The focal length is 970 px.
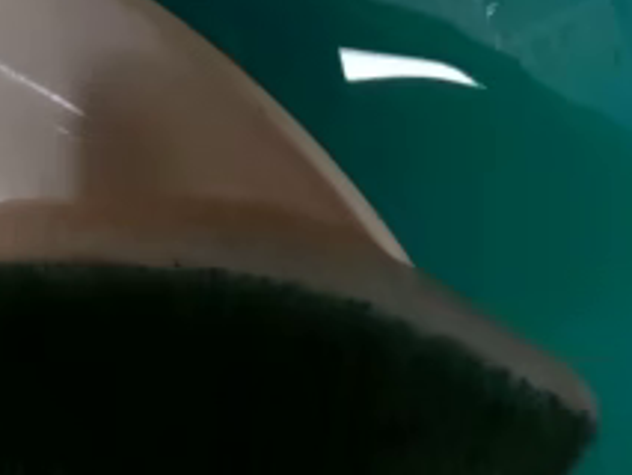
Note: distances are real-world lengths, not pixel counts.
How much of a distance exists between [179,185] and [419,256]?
29 millimetres

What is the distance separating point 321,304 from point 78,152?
0.138 ft

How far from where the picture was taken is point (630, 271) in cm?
11.7

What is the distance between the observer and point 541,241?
11.5 cm

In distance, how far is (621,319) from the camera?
0.386ft

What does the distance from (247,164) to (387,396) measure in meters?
0.037

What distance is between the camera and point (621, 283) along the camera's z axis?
0.117m

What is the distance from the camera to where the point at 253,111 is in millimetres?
104

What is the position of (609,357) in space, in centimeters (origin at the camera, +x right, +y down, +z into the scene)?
(3.4, 1.4, 11.8)

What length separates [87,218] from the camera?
0.328ft

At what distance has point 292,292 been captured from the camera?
0.248 feet

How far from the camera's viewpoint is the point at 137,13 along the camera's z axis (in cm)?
10.2

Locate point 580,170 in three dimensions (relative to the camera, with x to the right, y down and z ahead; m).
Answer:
(0.029, -0.007, 0.115)

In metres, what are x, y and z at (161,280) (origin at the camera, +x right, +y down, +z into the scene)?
(-0.012, 0.003, 0.073)

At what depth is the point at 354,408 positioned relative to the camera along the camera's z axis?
7.7cm
